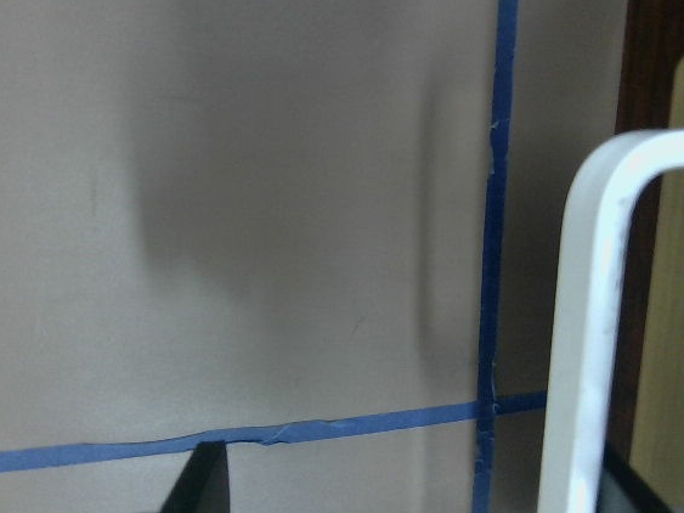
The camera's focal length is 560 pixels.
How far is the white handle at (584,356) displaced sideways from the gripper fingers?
5.3 cm to the right

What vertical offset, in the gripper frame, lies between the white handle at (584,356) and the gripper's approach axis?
2.7 cm up

